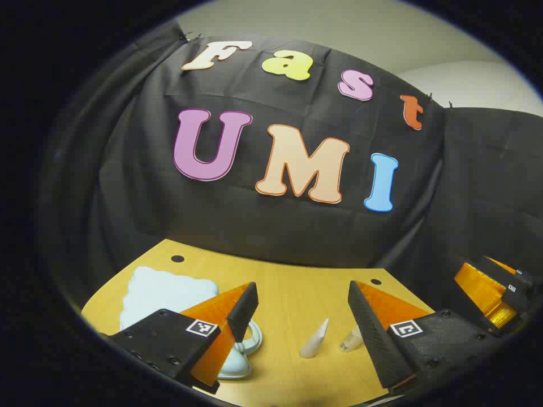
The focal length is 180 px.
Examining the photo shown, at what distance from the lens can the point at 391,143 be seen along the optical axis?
0.643 m

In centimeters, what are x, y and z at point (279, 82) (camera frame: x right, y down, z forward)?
(0.4, -55.3, 57.7)

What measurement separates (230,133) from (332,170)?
422 mm

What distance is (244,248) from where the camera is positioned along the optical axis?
29.61 inches

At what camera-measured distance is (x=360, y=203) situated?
0.690 metres

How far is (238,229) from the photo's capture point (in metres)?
0.722

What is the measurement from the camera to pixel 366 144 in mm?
642

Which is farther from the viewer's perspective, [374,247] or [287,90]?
[374,247]

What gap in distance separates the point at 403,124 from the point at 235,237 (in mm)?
986

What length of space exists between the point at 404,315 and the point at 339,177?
2.159 ft

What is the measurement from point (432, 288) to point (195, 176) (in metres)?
1.129

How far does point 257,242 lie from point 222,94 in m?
0.711

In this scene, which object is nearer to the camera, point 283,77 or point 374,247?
point 283,77

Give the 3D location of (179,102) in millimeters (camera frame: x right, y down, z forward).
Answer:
(-422, -482, 590)

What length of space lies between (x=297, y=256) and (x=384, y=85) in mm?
1070

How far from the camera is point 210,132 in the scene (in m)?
0.614

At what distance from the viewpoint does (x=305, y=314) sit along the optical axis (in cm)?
48.5

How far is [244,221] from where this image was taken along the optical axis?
0.711 m

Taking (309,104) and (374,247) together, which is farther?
(374,247)

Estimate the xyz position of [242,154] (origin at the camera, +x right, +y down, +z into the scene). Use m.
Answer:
(-0.110, -0.205, 0.640)

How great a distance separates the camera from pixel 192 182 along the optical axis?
664mm
